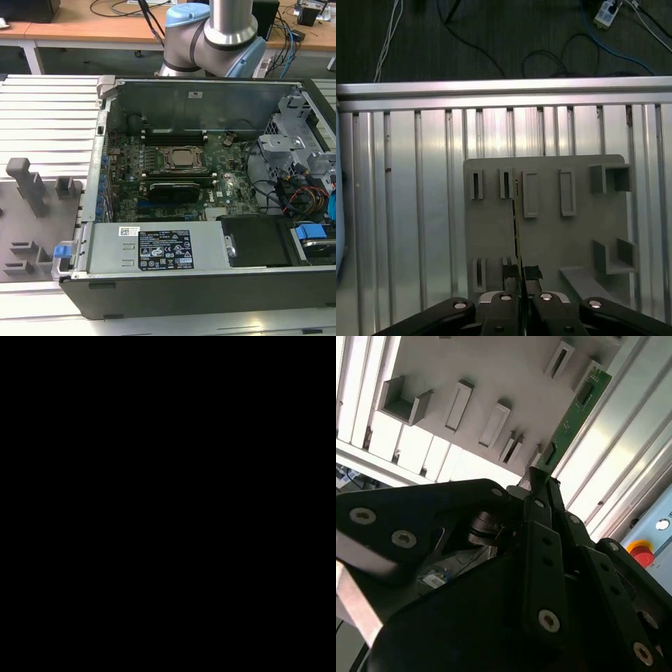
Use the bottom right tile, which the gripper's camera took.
- more distant: the ram near [575, 413] or the surface at [441, 539]: The ram near [575, 413]
- depth of the surface at [609, 586]: 8.4 centimeters
- viewer distance to the surface at [655, 500]: 34.3 centimeters
- camera-to-surface at [424, 348] distance: 29.7 centimeters
